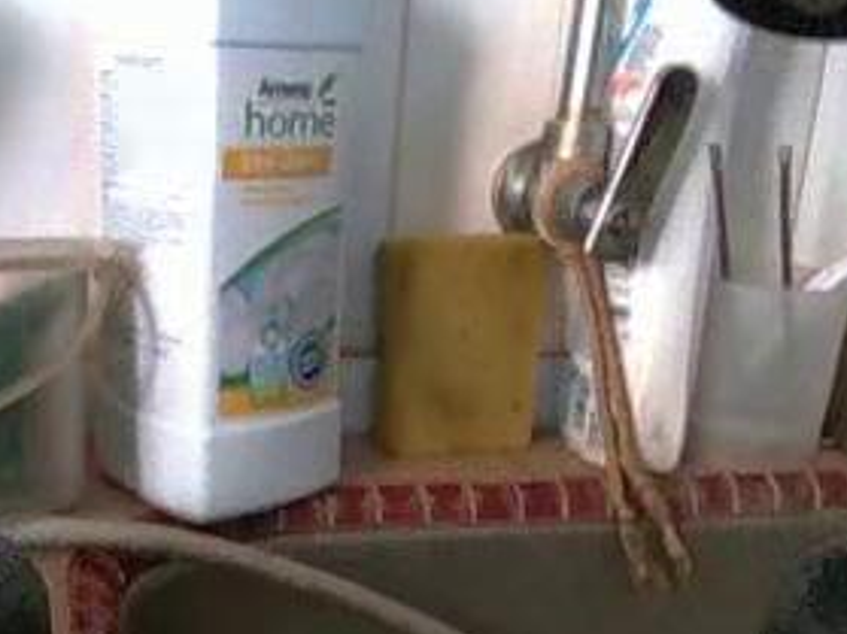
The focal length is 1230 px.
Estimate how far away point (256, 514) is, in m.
0.446
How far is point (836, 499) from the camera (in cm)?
51.1
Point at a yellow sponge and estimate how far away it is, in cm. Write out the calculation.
Position in the image: (462, 341)
Edges: (459, 457), (465, 236)
Apparent span = √((465 - 459)² + (457 - 236)²) = 221 px
Actual span ≈ 9.0 cm
Depth = focal length × actual span / apparent span = 1230 × 9.0 / 221 = 50.1 cm
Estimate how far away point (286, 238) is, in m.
0.410
